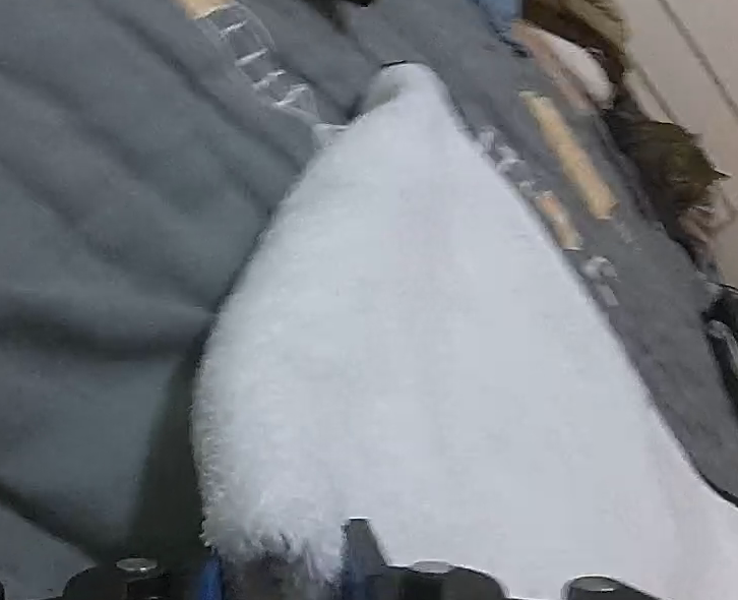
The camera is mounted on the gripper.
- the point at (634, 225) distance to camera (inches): 43.2
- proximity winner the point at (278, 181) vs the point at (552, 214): point at (278, 181)
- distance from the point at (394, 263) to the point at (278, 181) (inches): 2.7
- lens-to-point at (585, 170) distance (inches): 38.7
